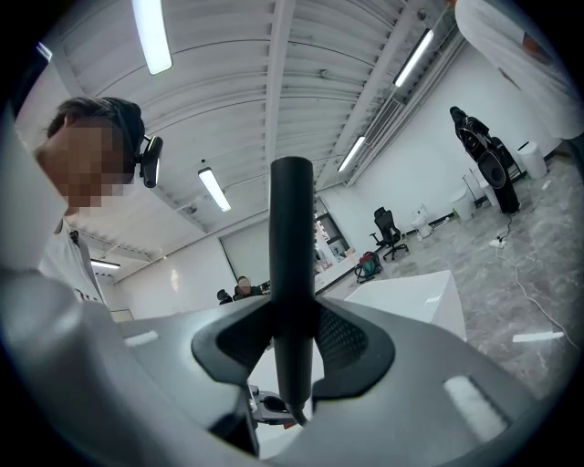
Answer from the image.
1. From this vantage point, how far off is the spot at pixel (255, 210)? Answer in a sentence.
The distance from the camera to the spot at pixel (255, 210) is 3.71 m.
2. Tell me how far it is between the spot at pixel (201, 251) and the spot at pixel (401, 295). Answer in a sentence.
As the crow flies, the spot at pixel (201, 251) to the spot at pixel (401, 295) is 4.08 m.
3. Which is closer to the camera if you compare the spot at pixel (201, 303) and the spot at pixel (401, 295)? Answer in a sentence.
Out of the spot at pixel (201, 303) and the spot at pixel (401, 295), closest to the camera is the spot at pixel (401, 295).
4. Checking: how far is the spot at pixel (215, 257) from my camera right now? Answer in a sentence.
Looking through the camera, the spot at pixel (215, 257) is about 3.26 m away.
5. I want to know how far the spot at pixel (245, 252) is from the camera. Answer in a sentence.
The spot at pixel (245, 252) lies at roughly 3.57 m from the camera.
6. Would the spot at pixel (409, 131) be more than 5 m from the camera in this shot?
Nope.
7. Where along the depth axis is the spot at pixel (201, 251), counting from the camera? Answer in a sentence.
The spot at pixel (201, 251) has a depth from the camera of 3.20 m.
